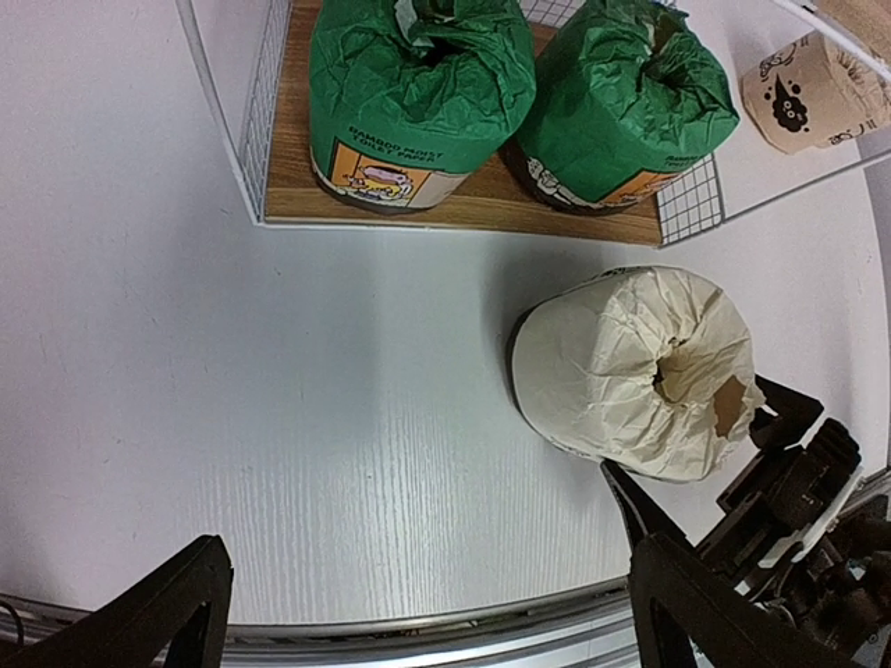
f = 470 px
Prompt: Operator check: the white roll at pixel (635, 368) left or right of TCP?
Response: Confirmed: right.

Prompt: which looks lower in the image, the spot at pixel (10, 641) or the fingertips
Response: The spot at pixel (10, 641) is lower in the image.

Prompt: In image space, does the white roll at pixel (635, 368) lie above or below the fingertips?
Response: In the shot, the white roll at pixel (635, 368) is above the fingertips.

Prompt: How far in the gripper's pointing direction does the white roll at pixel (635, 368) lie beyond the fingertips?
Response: Looks like 11.9 cm.

